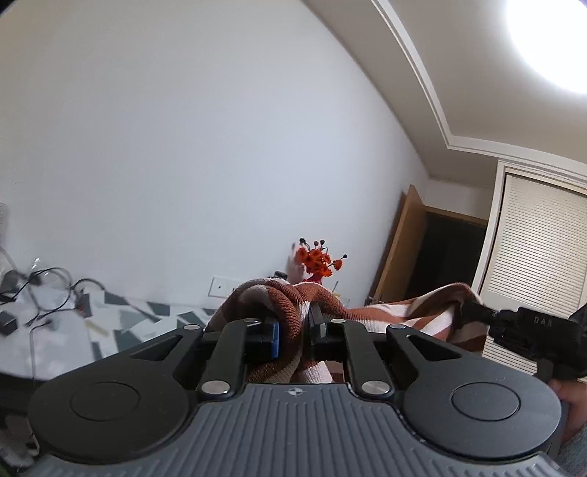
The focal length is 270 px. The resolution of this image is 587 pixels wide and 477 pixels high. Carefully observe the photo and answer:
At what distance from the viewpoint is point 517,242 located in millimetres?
1633

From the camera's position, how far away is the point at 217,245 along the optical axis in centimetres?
109.7

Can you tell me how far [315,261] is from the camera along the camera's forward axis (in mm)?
1512

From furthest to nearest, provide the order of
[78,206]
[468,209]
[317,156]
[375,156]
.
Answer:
[468,209] > [375,156] > [317,156] > [78,206]

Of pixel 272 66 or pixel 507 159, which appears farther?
pixel 507 159

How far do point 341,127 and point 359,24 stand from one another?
2.173ft

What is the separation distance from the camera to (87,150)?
25.63 inches

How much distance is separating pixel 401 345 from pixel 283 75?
51.85 inches

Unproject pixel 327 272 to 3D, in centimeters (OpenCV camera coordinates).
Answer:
(20.1, 16.6, 156.3)

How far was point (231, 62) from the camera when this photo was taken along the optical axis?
91.5 cm

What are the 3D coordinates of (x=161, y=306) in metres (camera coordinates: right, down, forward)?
(-0.525, 0.250, 0.978)

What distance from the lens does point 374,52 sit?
4.360 ft

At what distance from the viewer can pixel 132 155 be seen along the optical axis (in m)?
0.767

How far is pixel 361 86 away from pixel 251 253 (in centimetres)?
126.7

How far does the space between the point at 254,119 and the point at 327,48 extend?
69.4 cm

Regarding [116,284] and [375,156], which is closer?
[116,284]

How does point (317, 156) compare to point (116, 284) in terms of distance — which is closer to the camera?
point (116, 284)

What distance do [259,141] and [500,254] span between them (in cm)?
197.4

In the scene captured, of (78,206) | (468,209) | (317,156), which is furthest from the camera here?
(468,209)

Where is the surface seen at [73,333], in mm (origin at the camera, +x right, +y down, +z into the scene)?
(-550, 224, 491)

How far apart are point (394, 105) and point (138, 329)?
6.961 ft

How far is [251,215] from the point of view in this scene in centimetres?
118.4

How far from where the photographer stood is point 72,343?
44.5cm
